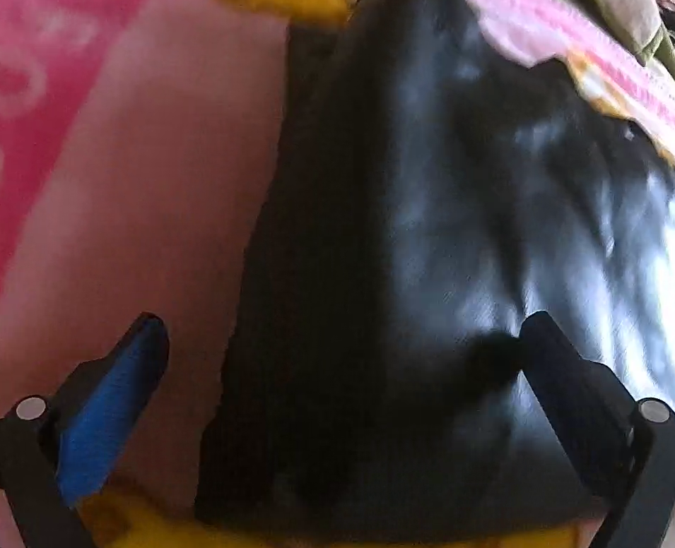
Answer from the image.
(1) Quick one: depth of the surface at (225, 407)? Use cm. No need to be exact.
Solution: ~11 cm.
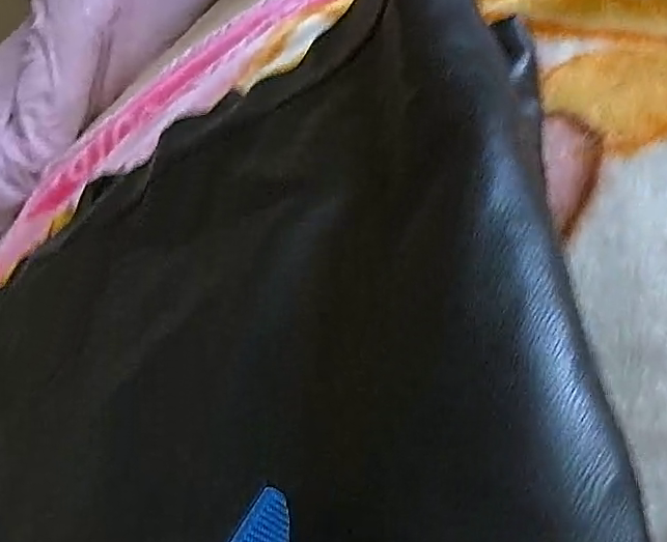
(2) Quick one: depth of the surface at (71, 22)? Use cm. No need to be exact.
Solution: ~82 cm.
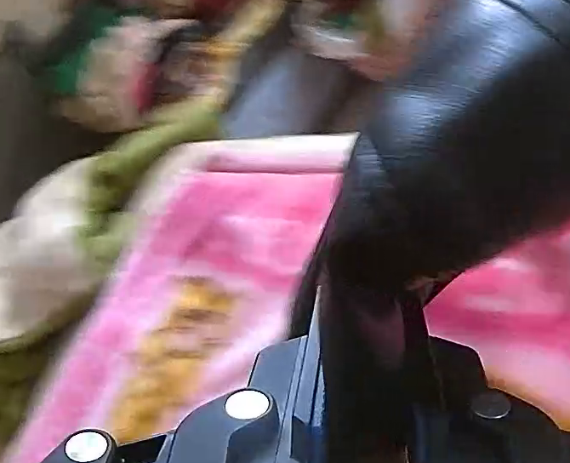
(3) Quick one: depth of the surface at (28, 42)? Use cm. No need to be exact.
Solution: ~177 cm.
